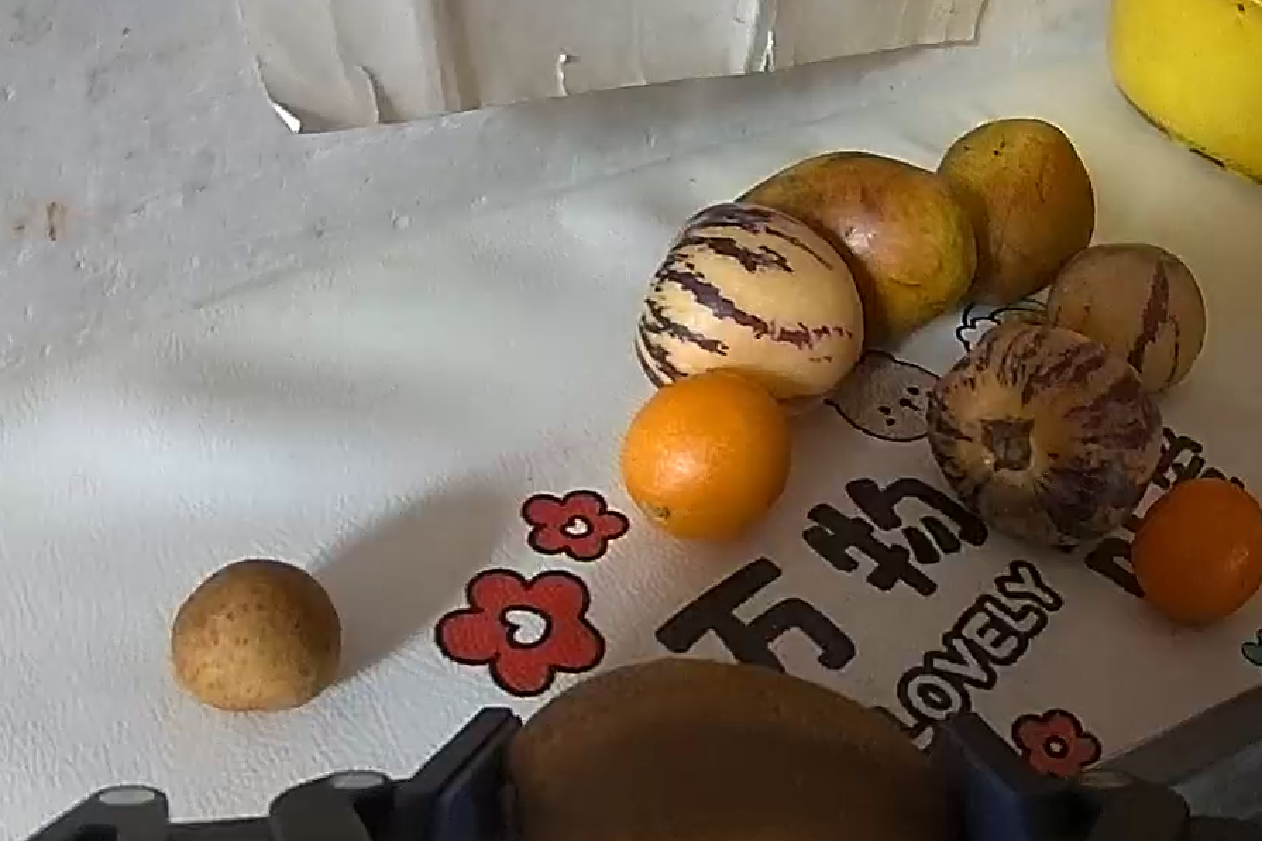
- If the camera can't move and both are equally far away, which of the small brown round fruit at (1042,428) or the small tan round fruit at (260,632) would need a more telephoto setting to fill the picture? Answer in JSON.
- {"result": "the small tan round fruit"}
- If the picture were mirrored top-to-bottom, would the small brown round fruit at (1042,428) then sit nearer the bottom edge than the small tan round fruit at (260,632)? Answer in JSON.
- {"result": "yes"}
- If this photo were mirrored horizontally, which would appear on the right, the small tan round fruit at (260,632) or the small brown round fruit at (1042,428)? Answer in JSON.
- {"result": "the small tan round fruit"}
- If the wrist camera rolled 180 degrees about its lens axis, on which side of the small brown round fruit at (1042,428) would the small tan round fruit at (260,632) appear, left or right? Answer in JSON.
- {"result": "right"}
